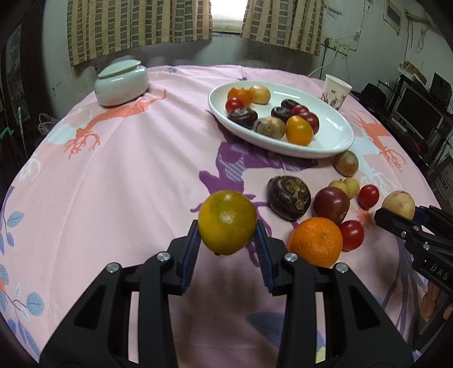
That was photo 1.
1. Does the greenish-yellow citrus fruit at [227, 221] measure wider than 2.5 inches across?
no
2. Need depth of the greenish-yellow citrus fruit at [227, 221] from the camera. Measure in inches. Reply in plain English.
The distance between the lens and the greenish-yellow citrus fruit at [227, 221] is 3.8 inches.
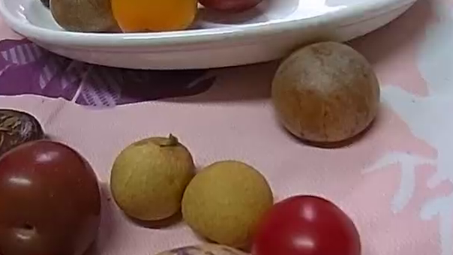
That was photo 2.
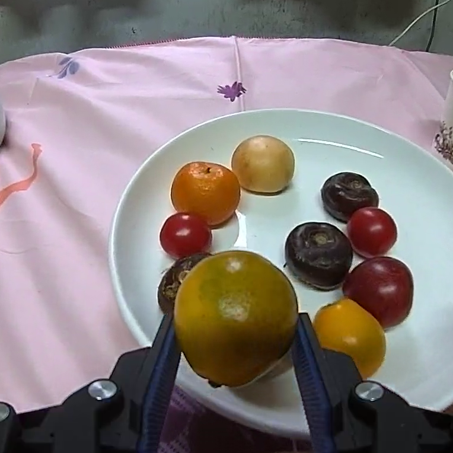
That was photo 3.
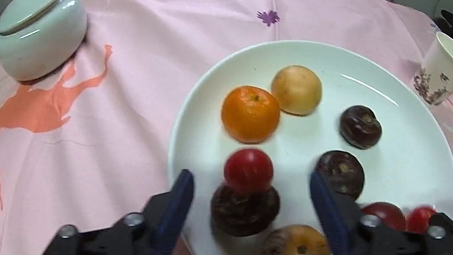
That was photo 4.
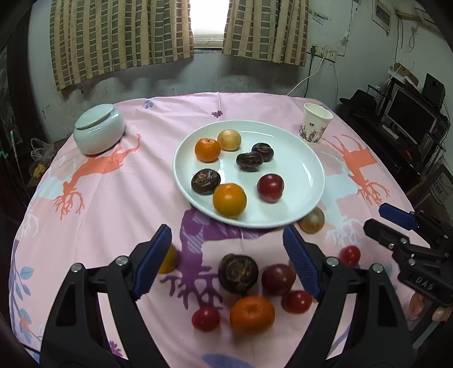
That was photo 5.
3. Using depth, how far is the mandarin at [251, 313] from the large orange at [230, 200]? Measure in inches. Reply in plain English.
Straight-line distance, the mandarin at [251, 313] to the large orange at [230, 200]: 4.8 inches.
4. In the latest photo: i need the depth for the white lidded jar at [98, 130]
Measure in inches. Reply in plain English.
The distance from the camera to the white lidded jar at [98, 130] comes out to 11.3 inches.
